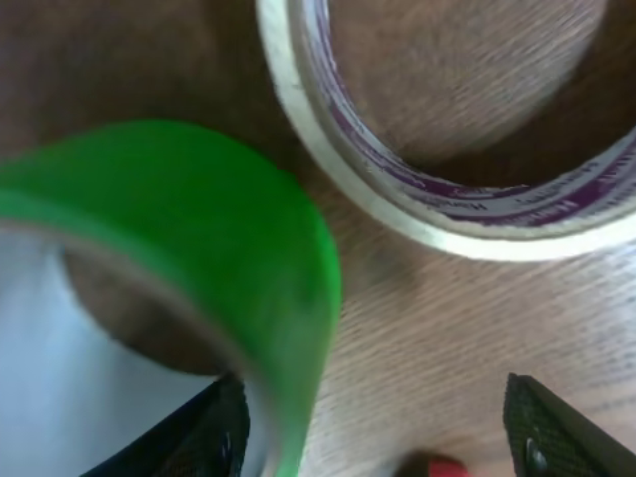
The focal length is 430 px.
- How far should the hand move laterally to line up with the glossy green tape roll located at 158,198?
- My estimate is 0.037 m left.
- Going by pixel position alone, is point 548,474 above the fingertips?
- No.
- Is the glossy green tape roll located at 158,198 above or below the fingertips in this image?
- The glossy green tape roll located at 158,198 appears above the fingertips in the image.
